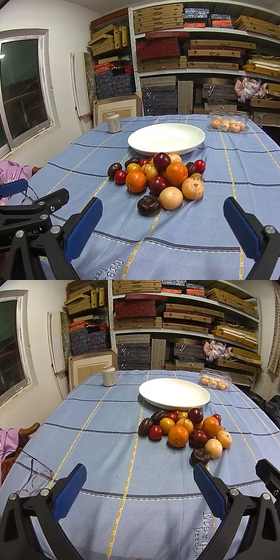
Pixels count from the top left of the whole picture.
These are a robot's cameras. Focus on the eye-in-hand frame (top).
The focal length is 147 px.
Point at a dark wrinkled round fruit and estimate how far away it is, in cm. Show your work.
Position in the image: (148, 205)
Endpoints: (137, 207), (159, 203)
Size in pixels = √((159 - 137)² + (207 - 203)²) = 22 px
Real size ≈ 4.1 cm
Distance = focal length · real size / size in pixels = 147 · 4.1 / 22 = 27.4 cm
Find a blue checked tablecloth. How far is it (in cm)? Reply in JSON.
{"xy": [248, 167], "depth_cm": 34.5}
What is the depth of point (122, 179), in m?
0.333
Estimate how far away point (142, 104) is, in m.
1.561
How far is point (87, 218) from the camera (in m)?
0.083
